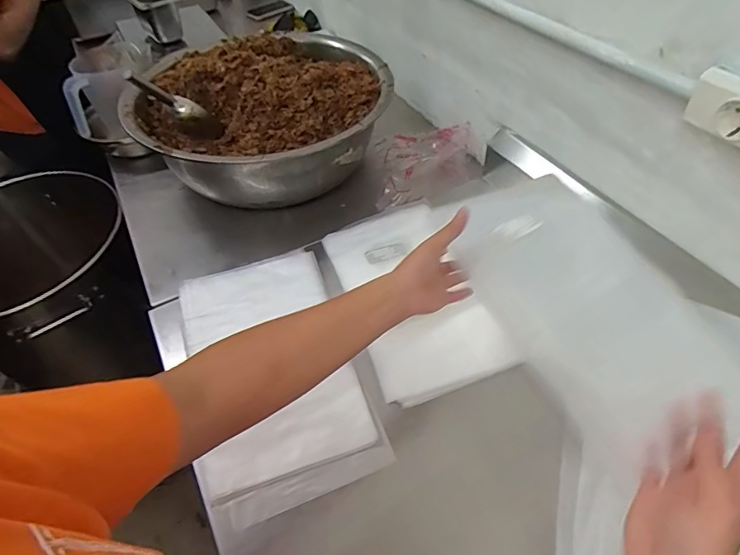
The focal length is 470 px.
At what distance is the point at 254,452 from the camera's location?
0.584 meters

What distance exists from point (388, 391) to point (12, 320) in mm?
701

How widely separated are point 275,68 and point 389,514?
846 mm

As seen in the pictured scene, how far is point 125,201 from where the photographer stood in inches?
39.12

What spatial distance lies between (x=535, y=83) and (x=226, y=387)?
0.724 m

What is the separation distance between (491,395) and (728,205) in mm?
372

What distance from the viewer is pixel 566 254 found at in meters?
0.546

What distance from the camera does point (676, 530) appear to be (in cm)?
31.2

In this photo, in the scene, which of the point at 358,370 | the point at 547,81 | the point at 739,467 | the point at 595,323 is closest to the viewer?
the point at 739,467

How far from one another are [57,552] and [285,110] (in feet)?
2.724

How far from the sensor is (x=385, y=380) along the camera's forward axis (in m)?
0.628

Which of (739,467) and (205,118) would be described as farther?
(205,118)

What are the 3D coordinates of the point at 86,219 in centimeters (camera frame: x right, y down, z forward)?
(-72.7, -14.9, 121.3)

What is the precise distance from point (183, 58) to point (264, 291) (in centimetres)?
59.2

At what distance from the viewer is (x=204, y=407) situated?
1.289ft

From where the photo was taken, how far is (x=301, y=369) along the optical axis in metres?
0.432

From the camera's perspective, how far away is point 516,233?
1.812 feet

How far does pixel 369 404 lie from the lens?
611 mm

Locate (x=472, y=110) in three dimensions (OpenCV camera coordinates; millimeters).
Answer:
(215, -348, 969)

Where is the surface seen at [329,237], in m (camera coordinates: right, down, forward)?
(-0.070, -0.070, 0.818)

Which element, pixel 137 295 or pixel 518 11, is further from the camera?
pixel 137 295

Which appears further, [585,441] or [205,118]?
[205,118]

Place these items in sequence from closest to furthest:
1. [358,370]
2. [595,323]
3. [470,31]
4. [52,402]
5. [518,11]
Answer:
[52,402]
[595,323]
[358,370]
[518,11]
[470,31]
